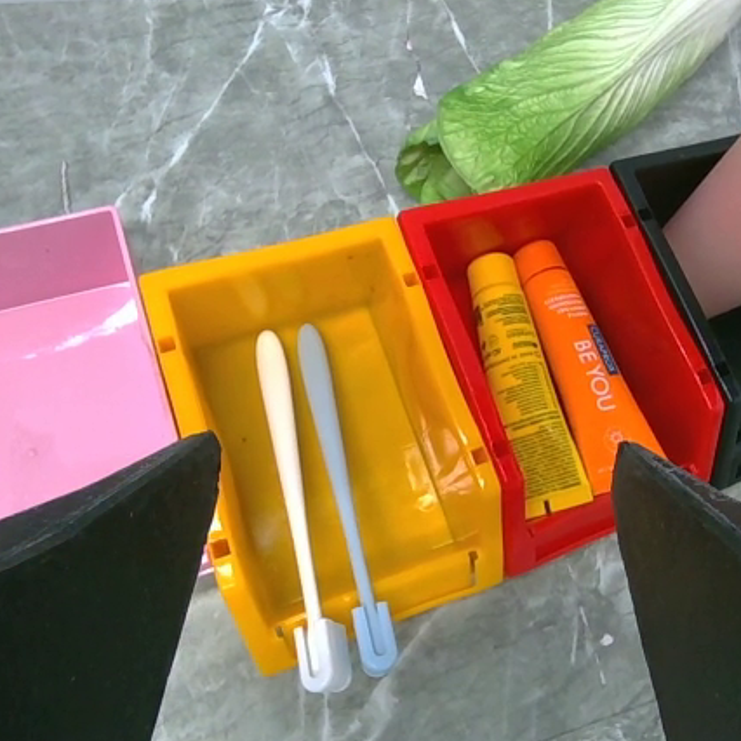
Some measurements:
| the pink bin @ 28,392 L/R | Left. |
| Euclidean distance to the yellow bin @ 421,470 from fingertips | 8.6 inches. |
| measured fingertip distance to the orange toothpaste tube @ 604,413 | 8.8 inches. |
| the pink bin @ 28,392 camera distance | 13.5 inches. |
